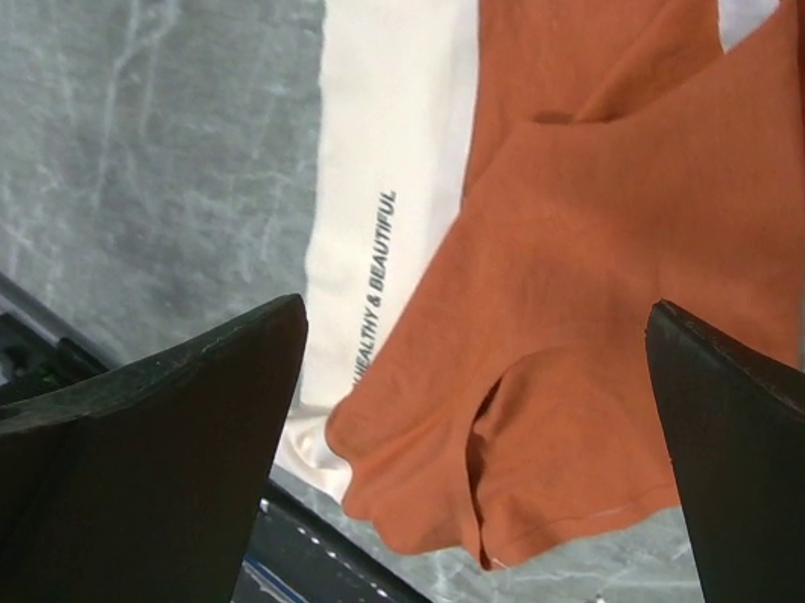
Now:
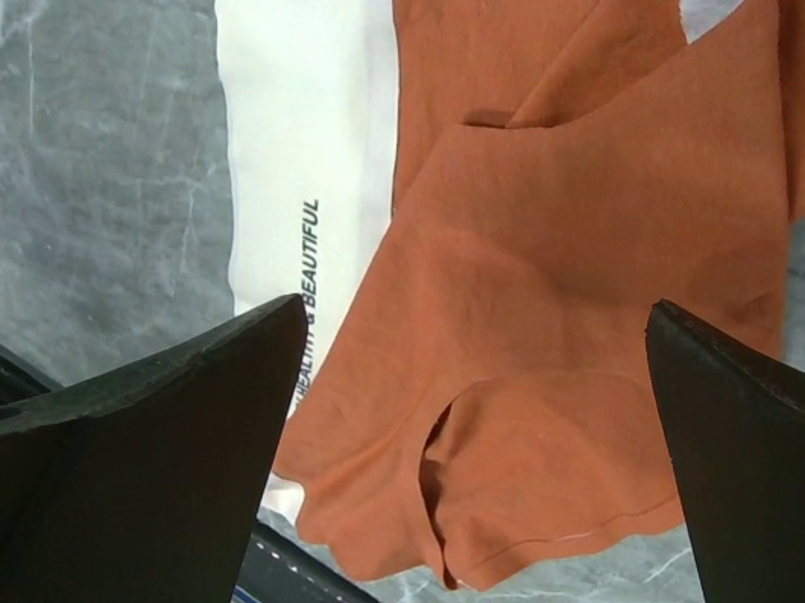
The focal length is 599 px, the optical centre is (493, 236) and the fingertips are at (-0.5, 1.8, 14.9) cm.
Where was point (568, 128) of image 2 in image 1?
[623, 123]
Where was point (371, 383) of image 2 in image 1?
[429, 358]
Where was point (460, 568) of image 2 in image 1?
[497, 544]
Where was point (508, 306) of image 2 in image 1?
[560, 283]
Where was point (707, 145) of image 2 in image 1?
[738, 138]
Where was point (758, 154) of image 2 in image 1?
[781, 146]
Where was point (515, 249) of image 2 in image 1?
[570, 231]
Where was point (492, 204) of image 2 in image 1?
[553, 191]
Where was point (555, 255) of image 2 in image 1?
[605, 236]
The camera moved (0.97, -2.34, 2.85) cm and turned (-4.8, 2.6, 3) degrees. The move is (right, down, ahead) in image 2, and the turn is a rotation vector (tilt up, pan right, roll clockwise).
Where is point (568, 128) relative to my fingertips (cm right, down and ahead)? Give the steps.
Match in image 1: (623, 123)
Lens distortion: small
Corrected for the turn = (623, 123) rotated by (4.8, -2.6, -3) degrees = (590, 65)
Shift in y = 65 - 128 = -63 px
Pixels from centre = 65 - 236 = -171 px
Depth = (focal length * move down - pixels from centre * move ahead) / shift = (599 * (-2.34) - (-171) * 2.85) / (-63) = (-1401.66 - (-487.35)) / (-63) = -914.31 / (-63) = 14.5 cm
Right of the camera = (x - centre x) * depth / focal length = (568 - 493) * 14.5 / 599 = 1.8 cm
Down from the camera = (y - centre y) * depth / focal length = (128 - 236) * 14.5 / 599 = -2.6 cm
Offset = (right, down, depth) - fingertips = (1.8, -2.6, 14.5) - (-0.5, 1.8, 14.9) = (2.3, -4.4, -0.4) cm
Would the fingertips close on that exact spot? no
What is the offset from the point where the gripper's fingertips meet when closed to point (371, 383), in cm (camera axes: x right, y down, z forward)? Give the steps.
Match in image 1: (429, 358)
Lens distortion: small
Corrected for the turn = (429, 358) rotated by (4.8, -2.6, -3) degrees = (408, 311)
Shift in y = 311 - 383 = -72 px
Pixels from centre = 311 - 236 = 75 px
Depth = (focal length * move down - pixels from centre * move ahead) / shift = (599 * (-2.34) - 75 * 2.85) / (-72) = (-1401.66 - 213.75) / (-72) = -1615.41 / (-72) = 22.4 cm
Right of the camera = (x - centre x) * depth / focal length = (371 - 493) * 22.4 / 599 = -4.6 cm
Down from the camera = (y - centre y) * depth / focal length = (383 - 236) * 22.4 / 599 = 5.5 cm
Offset = (right, down, depth) - fingertips = (-4.6, 5.5, 22.4) - (-0.5, 1.8, 14.9) = (-4.1, 3.7, 7.5) cm
Would the fingertips close on that exact spot? no
